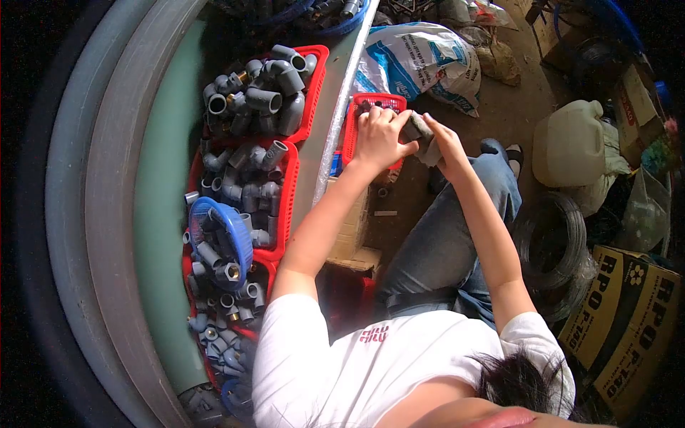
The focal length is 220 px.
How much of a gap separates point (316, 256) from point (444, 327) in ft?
0.765

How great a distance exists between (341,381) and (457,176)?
357 millimetres

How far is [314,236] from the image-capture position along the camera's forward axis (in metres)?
0.348

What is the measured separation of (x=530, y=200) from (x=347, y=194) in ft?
3.633

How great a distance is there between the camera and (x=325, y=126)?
38.3cm

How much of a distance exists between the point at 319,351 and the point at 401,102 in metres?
0.800

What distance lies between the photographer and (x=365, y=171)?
1.182 feet

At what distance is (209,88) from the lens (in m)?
0.327

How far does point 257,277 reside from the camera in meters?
0.408

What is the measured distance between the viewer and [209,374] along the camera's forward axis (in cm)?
48.3

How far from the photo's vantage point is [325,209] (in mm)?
353

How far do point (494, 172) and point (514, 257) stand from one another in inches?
6.50

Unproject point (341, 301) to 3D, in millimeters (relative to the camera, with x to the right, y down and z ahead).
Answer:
(-52, 315, 809)

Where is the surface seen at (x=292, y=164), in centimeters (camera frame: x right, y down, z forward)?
(-9.8, -8.8, 33.3)

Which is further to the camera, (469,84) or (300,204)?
(469,84)

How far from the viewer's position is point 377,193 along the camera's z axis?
3.429 ft

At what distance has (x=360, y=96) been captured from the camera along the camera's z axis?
735 mm

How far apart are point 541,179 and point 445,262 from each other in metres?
1.002

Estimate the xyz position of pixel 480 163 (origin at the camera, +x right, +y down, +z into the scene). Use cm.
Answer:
(25.5, -11.3, 38.2)
